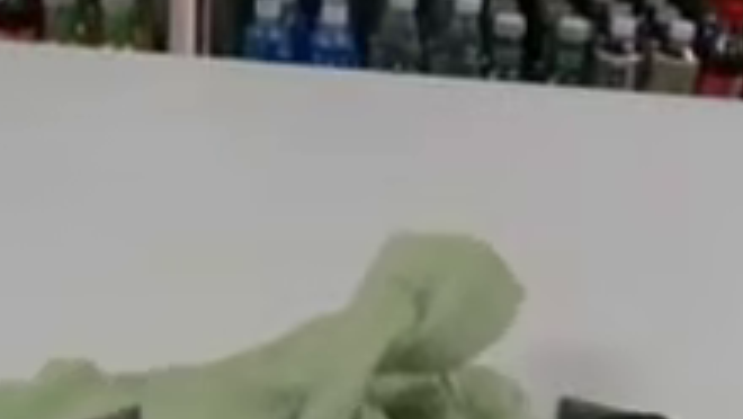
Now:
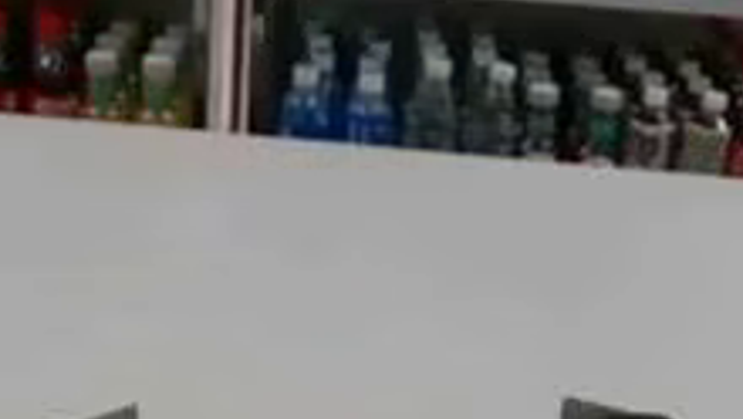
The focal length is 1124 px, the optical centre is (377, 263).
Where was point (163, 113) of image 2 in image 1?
[124, 45]
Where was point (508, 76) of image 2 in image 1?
[474, 6]
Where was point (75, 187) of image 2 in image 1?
[17, 109]
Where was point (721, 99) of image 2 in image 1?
[688, 29]
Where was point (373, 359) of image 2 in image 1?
[319, 277]
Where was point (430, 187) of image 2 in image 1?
[383, 107]
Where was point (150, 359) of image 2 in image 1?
[89, 279]
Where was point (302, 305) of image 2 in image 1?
[248, 225]
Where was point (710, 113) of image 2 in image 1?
[678, 43]
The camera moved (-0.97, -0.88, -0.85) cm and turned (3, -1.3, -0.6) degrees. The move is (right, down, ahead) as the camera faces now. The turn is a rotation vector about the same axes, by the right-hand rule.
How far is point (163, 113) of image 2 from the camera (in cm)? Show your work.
In image 1: (124, 45)
Lens distortion: small
Corrected for the turn = (124, 45) rotated by (-3, 1.3, 0.6) degrees = (155, 104)
Shift in y = 104 - 113 = -9 px, too small to triangulate
Depth by eye ~ 140.8 cm
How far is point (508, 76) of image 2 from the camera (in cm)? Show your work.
In image 1: (474, 6)
Lens distortion: small
Corrected for the turn = (474, 6) rotated by (-3, 1.3, 0.6) degrees = (501, 68)
Shift in y = 68 - 76 = -8 px, too small to triangulate
Depth by eye ~ 139.1 cm
